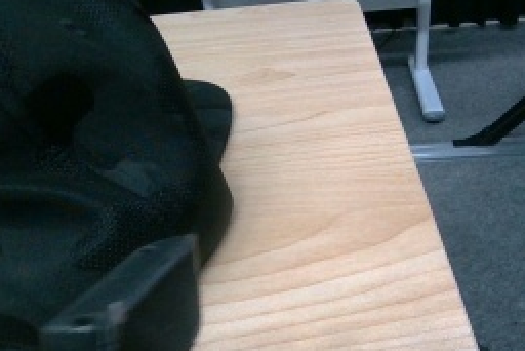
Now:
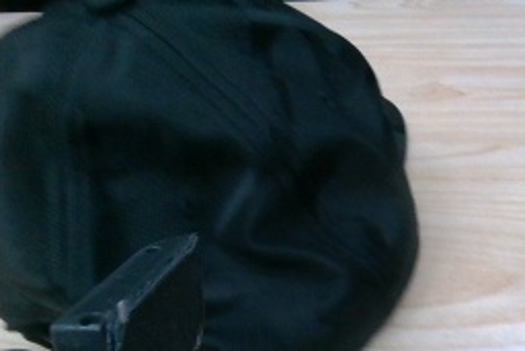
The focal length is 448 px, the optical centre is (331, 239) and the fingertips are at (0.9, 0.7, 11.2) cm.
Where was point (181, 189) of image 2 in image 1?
out of view
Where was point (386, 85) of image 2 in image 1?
[217, 75]
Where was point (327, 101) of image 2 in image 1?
[73, 29]
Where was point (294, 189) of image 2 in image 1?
[25, 116]
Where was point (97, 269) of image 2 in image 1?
out of view
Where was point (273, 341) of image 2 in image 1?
[20, 298]
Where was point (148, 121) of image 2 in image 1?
out of view
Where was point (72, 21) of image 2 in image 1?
out of view
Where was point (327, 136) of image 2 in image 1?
[69, 60]
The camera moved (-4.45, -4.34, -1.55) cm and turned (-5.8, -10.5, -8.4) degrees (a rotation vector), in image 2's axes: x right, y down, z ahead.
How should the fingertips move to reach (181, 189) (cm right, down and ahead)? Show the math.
Match in image 1: out of view, so can't triangulate
Estimated depth ≈ 14.7 cm
Right of the camera = (x − centre x) × depth ÷ focal length = (181 − 331) × 14.7 ÷ 448 = -4.9 cm
Down from the camera = (y − centre y) × depth ÷ focal length = (189 − 239) × 14.7 ÷ 448 = -1.6 cm
Offset = (right, down, depth) − fingertips = (-4.9, -1.6, 14.7) − (0.9, 0.7, 11.2) = (-5.8, -2.3, 3.5) cm
If I closed now, would that point be between the fingertips? no
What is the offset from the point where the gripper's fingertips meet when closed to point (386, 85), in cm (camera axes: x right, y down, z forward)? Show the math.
Match in image 1: (217, 75)
Lens distortion: small
Corrected for the turn = (217, 75) rotated by (5.8, 10.5, 8.4) degrees = (327, 17)
Disparity in y = 17 − 85 = -68 px
Pixels from centre = 17 − 239 = -222 px
Depth = (focal length × move down − pixels from centre × move ahead) ÷ disparity = (448 × (-4.34) − (-222) × (-1.55)) ÷ (-68) = (-1944.32 − 344.1) ÷ (-68) = -2288.42 ÷ (-68) = 33.7 cm
Right of the camera = (x − centre x) × depth ÷ focal length = (386 − 331) × 33.7 ÷ 448 = 4.1 cm
Down from the camera = (y − centre y) × depth ÷ focal length = (85 − 239) × 33.7 ÷ 448 = -11.6 cm
Offset = (right, down, depth) − fingertips = (4.1, -11.6, 33.7) − (0.9, 0.7, 11.2) = (3.2, -12.3, 22.5) cm
If I closed now, would that point be between the fingertips? no
